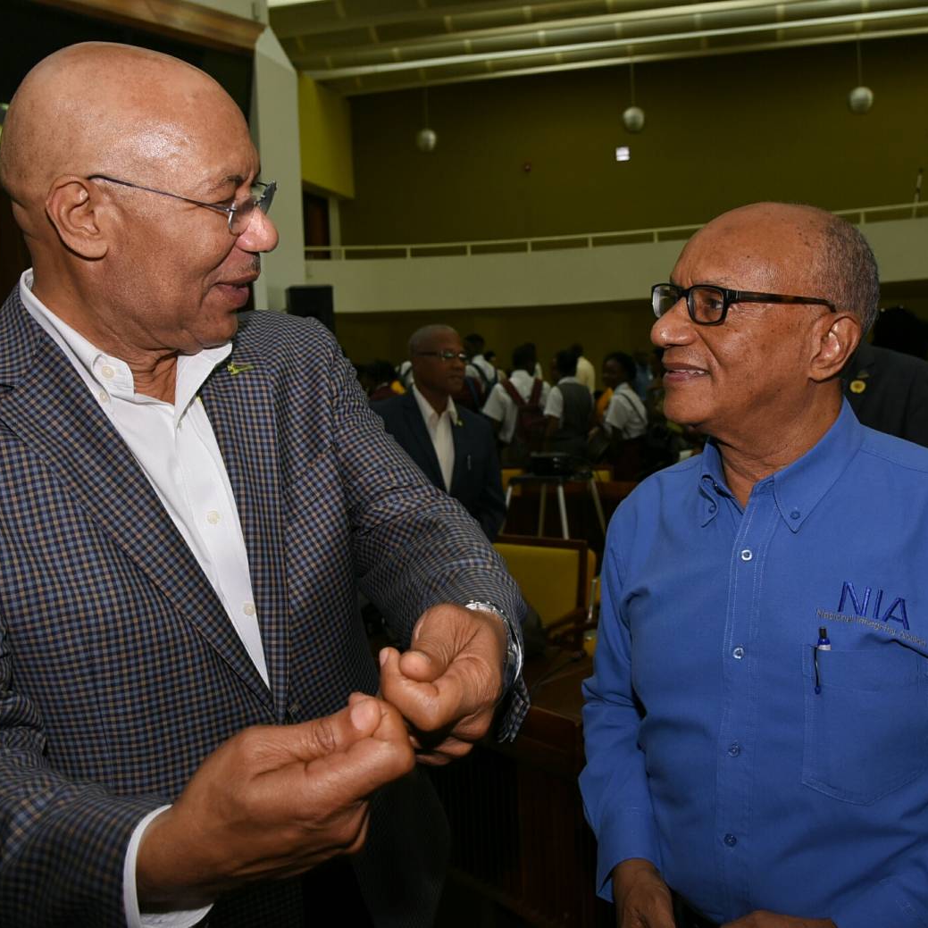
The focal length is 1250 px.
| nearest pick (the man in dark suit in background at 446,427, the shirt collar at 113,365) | The shirt collar |
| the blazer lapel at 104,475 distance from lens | 971 mm |
